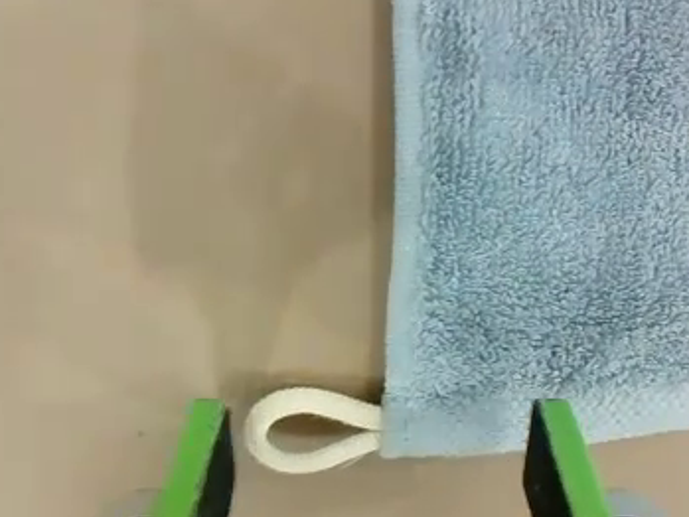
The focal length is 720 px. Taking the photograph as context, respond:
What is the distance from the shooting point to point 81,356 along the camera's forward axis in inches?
6.11

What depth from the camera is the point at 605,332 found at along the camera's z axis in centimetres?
15.6

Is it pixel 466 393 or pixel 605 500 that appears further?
pixel 466 393

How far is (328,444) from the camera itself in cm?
16.8

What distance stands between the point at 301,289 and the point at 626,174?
7.3cm

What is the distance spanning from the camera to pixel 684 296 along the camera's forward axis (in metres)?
0.153

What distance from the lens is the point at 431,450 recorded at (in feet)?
0.551

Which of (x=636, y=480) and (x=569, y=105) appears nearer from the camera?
(x=569, y=105)

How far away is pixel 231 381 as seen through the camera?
159 millimetres

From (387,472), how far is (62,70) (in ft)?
0.390

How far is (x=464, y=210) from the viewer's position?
14.3cm

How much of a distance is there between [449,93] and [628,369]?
80 mm

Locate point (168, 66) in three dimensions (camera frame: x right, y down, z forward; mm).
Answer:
(-33, -36, 129)

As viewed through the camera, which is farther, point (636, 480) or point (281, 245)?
point (636, 480)

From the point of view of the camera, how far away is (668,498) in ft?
0.593

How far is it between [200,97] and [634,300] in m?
0.103

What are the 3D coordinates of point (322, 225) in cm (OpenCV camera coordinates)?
(-0.4, -0.7, 14.4)

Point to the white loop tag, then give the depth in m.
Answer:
(308, 437), 0.167 m
